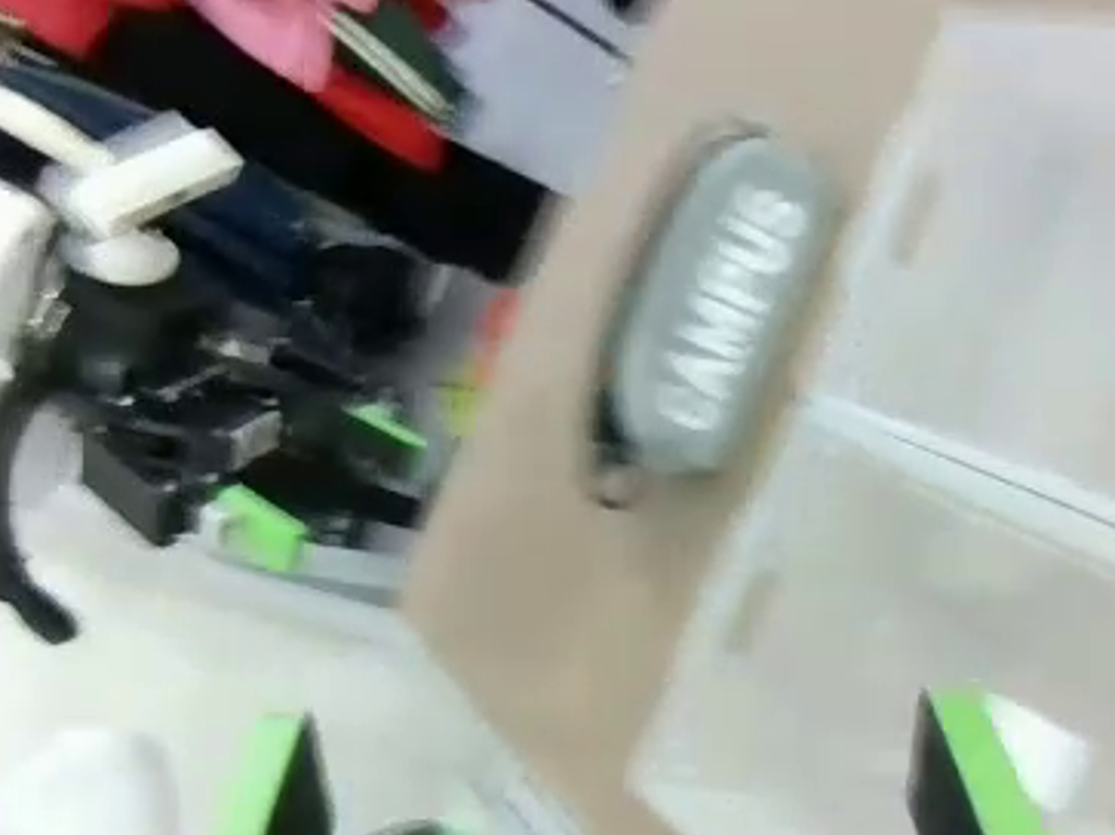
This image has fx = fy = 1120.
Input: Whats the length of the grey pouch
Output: I'd say 10.0 inches.
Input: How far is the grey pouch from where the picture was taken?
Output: I'd estimate 25.6 inches.
